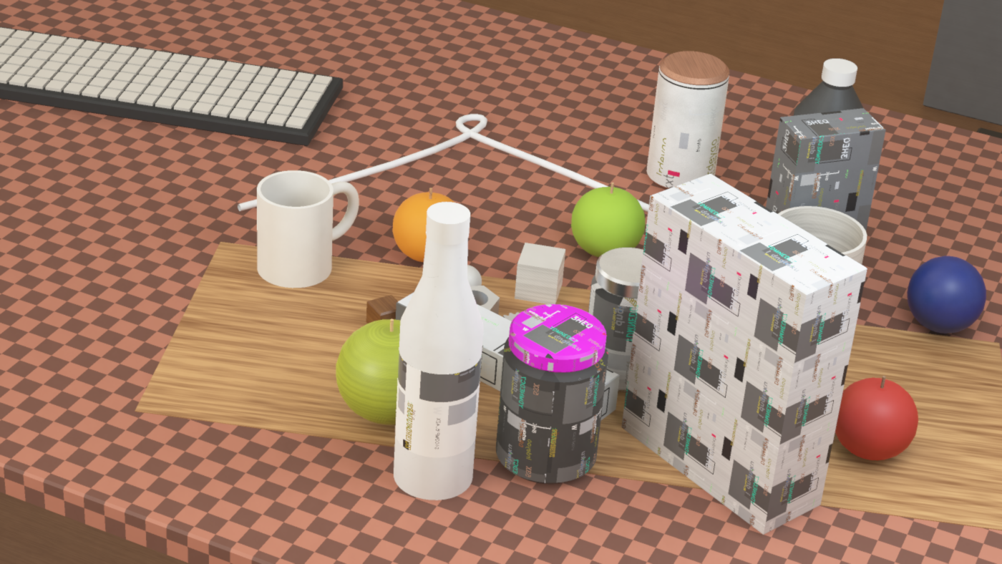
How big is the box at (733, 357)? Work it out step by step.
True span ≈ 22.4 cm
Opposite edges: (707, 491), (763, 206)
Apparent span = √((763 - 707)² + (491 - 206)²) = 290 px
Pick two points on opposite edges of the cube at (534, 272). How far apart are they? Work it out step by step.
True span ≈ 3.9 cm
Opposite edges: (517, 270), (561, 277)
Apparent span = √((561 - 517)² + (277 - 270)²) = 45 px
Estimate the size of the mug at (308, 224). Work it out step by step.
True span ≈ 10.0 cm
Opposite edges: (308, 172), (308, 285)
Apparent span = 285 - 172 = 113 px
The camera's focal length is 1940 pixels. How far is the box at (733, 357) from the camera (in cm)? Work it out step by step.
Depth = focal length × true span / apparent span = 1940 × 22.4 / 290 = 149.8 cm
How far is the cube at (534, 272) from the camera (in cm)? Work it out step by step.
Depth = focal length × true span / apparent span = 1940 × 3.9 / 45 = 168.1 cm
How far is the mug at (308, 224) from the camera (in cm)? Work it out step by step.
Depth = focal length × true span / apparent span = 1940 × 10.0 / 113 = 171.7 cm
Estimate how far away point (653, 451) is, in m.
1.51
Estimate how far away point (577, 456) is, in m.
1.46
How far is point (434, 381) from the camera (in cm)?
138.8
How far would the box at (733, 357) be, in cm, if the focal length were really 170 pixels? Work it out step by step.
Depth = focal length × true span / apparent span = 170 × 22.4 / 290 = 13.1 cm
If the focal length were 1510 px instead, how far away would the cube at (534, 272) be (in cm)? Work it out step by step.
Depth = focal length × true span / apparent span = 1510 × 3.9 / 45 = 130.9 cm
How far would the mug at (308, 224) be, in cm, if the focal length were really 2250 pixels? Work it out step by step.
Depth = focal length × true span / apparent span = 2250 × 10.0 / 113 = 199.1 cm
